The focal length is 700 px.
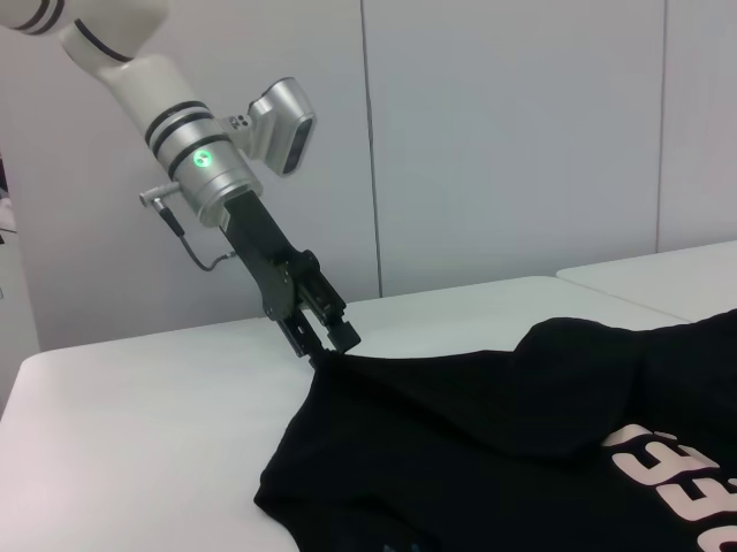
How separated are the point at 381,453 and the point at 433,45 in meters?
0.57

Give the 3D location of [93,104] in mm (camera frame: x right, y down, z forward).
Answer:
(-299, -184, 746)

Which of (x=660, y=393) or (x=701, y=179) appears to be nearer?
(x=660, y=393)

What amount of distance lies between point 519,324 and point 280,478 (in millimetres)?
353

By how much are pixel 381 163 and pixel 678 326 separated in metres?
0.41

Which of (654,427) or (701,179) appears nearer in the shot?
(654,427)

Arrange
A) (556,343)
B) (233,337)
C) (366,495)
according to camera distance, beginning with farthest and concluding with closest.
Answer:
(233,337)
(556,343)
(366,495)

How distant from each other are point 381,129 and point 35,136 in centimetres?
38.2

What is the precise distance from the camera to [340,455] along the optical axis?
0.42m

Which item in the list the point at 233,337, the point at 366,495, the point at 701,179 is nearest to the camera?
the point at 366,495

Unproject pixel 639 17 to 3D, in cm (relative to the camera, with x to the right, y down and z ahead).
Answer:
(33.8, -33.4, 90.4)

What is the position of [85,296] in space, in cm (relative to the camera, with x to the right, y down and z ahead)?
(-32.6, 2.1, 79.1)

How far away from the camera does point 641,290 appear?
2.561 feet

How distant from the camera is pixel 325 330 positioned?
68.9cm

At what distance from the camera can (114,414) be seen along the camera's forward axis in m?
0.53

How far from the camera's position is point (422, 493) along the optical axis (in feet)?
1.24

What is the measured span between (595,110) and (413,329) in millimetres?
433

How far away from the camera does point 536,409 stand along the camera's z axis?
457 mm

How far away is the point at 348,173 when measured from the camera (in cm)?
85.0

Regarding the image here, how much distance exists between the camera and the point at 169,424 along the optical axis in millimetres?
506

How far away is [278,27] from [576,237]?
476 millimetres

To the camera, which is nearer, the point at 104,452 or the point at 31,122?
the point at 104,452

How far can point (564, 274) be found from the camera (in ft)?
2.87
